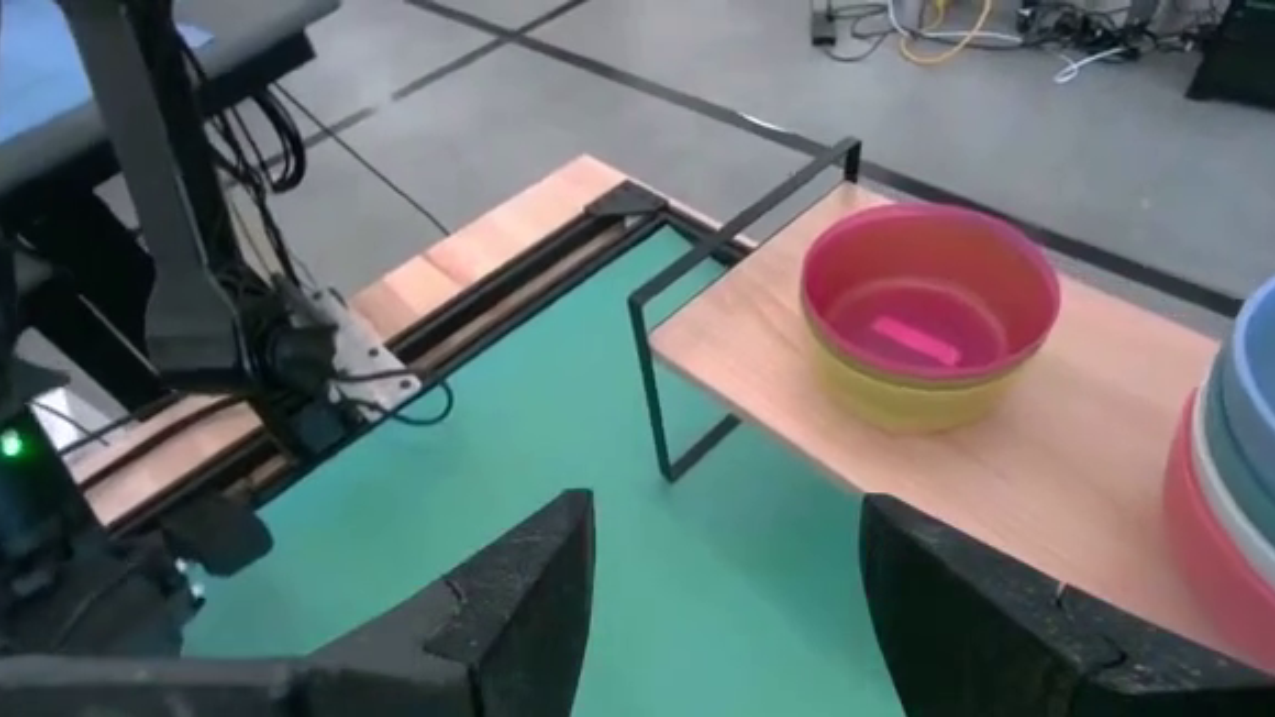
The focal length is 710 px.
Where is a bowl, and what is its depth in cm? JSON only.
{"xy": [930, 287], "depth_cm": 39.0}
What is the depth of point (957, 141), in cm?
220.5
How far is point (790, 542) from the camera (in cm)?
50.9
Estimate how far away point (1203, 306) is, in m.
1.66
